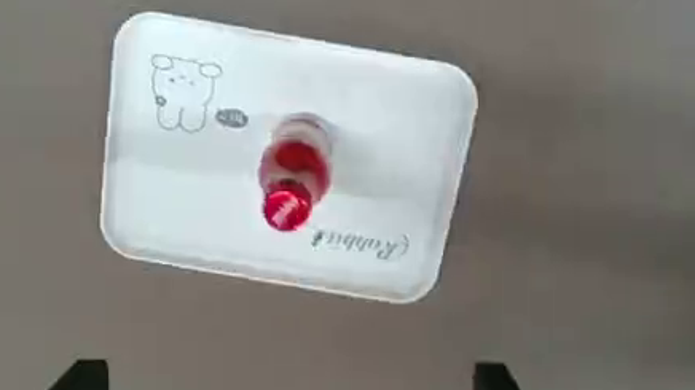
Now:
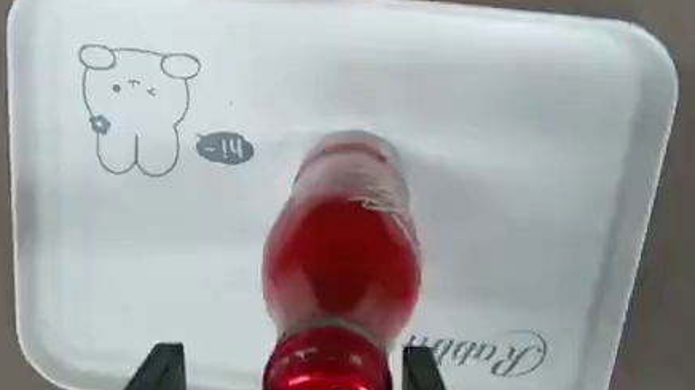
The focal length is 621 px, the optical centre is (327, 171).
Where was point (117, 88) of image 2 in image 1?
[172, 80]
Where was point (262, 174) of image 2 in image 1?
[253, 134]
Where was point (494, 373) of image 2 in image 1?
[379, 257]
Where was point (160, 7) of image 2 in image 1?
[201, 38]
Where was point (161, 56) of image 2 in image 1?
[199, 64]
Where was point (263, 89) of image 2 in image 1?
[256, 87]
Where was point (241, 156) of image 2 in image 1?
[241, 123]
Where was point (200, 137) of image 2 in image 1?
[218, 111]
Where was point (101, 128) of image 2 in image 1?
[161, 102]
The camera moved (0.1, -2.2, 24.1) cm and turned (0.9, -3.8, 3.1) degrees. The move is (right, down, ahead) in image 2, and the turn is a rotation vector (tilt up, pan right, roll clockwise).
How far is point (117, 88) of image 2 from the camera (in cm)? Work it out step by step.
Same point in image 1: (172, 80)
Lens distortion: small
Corrected for the turn = (172, 80) rotated by (-0.9, 3.8, -3.1) degrees = (211, 98)
Shift in x = 211 − 117 = 94 px
Pixels from centre = 211 − 327 = -116 px
Depth = (focal length × move right − pixels from centre × move ahead) / shift = (621 × 0.1 − (-116) × 24.1) / 94 = (62.1 − (-2795.6)) / 94 = 2857.7 / 94 = 30.4 cm
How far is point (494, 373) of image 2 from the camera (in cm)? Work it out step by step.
Same point in image 1: (379, 257)
Lens distortion: small
Corrected for the turn = (379, 257) rotated by (-0.9, 3.8, -3.1) degrees = (426, 264)
Shift in y = 264 − 373 = -109 px
Pixels from centre = 264 − 171 = 93 px
Depth = (focal length × move down − pixels from centre × move ahead) / shift = (621 × (-2.2) − 93 × 24.1) / (-109) = (-1366.2 − 2241.3) / (-109) = -3607.5 / (-109) = 33.1 cm
